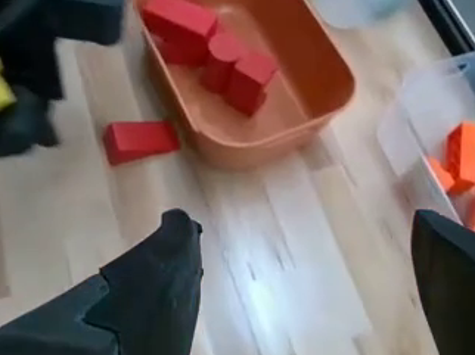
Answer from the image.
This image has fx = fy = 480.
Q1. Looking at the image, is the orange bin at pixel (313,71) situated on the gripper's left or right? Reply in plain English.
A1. Right!

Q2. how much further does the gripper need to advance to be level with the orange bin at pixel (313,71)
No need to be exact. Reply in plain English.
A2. Approximately 36 cm.

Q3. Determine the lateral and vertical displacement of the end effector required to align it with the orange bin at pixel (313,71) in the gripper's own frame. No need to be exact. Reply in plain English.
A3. You'd move 4 cm to the right and 3 cm down.

